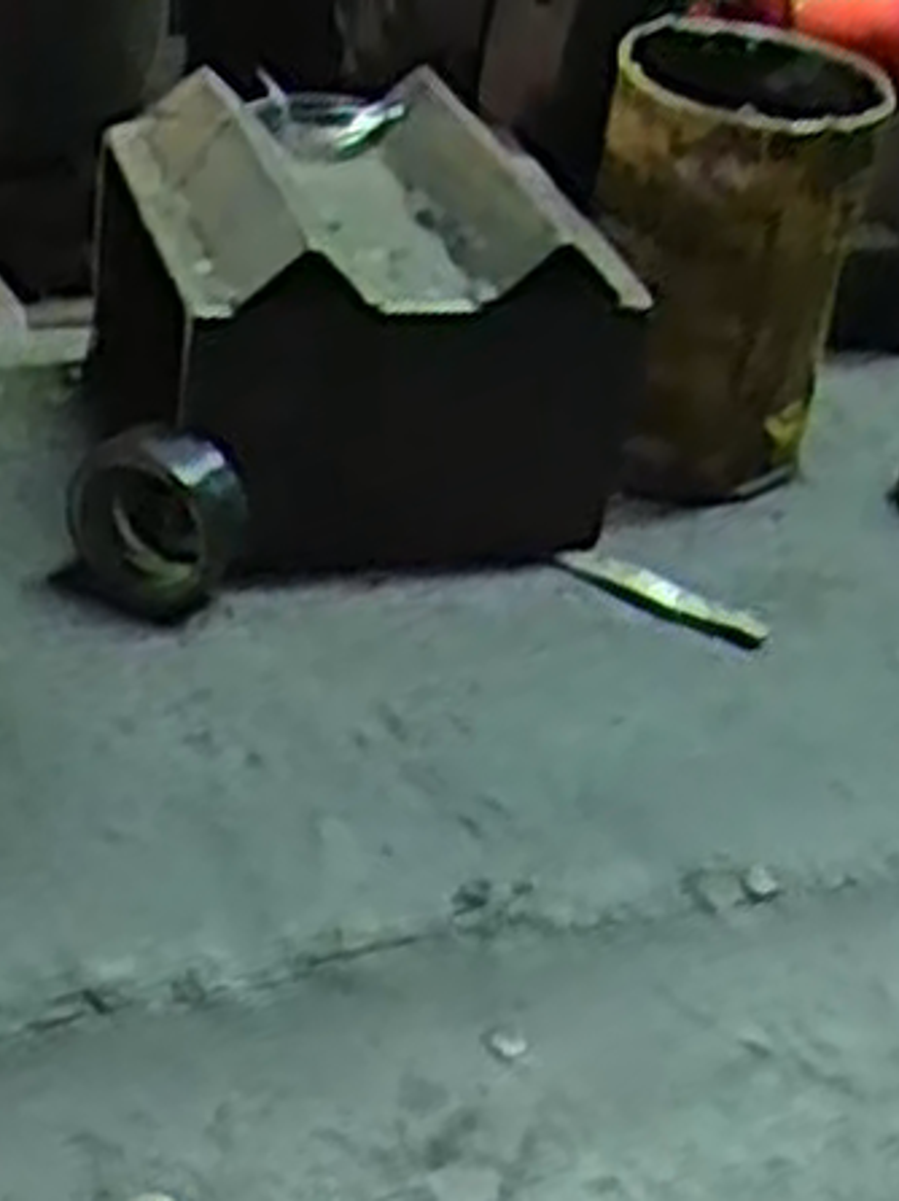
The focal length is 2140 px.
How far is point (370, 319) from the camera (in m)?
0.532
